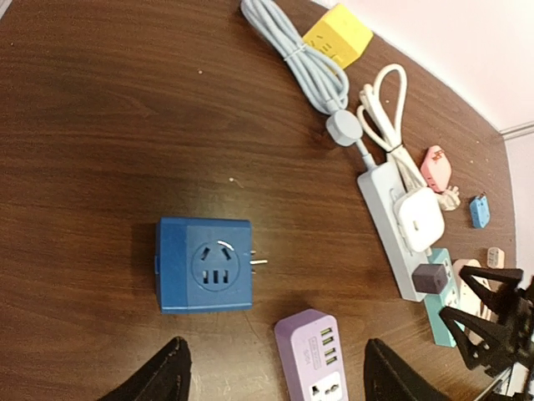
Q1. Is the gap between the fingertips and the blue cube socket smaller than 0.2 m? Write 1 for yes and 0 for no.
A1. 1

